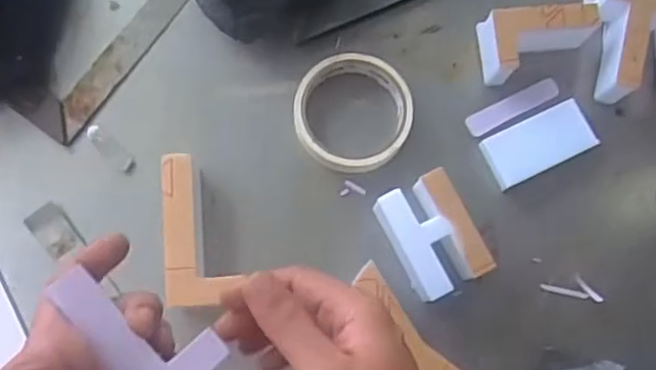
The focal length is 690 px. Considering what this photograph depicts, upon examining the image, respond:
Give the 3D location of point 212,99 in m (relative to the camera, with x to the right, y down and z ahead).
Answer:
(-0.094, -0.069, 0.560)

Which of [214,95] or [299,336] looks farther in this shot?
[214,95]

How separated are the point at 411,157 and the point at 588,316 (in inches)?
7.19

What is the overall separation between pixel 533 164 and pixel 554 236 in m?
0.059

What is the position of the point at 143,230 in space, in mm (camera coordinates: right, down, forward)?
(-143, 35, 538)

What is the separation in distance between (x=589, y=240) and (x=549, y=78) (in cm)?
14.0

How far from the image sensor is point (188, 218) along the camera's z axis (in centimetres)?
49.4

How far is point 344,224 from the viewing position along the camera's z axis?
53.5 centimetres

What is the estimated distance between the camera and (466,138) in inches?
21.92

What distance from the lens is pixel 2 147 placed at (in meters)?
0.538

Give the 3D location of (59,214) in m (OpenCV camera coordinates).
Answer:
(-0.206, 0.022, 0.531)

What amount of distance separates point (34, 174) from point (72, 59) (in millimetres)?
97

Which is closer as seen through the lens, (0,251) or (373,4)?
(0,251)

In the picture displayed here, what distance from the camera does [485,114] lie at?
0.563 meters

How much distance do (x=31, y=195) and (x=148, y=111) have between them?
4.31 inches

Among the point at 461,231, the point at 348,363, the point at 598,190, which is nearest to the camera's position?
the point at 348,363

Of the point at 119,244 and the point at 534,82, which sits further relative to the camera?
the point at 534,82

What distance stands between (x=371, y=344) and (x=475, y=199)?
246 mm

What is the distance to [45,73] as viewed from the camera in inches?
21.70

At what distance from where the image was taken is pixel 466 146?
1.822 feet

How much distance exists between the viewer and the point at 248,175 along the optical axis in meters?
0.549

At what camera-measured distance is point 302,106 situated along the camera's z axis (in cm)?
54.0

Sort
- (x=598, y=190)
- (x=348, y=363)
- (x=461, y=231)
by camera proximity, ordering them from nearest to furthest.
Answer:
1. (x=348, y=363)
2. (x=461, y=231)
3. (x=598, y=190)
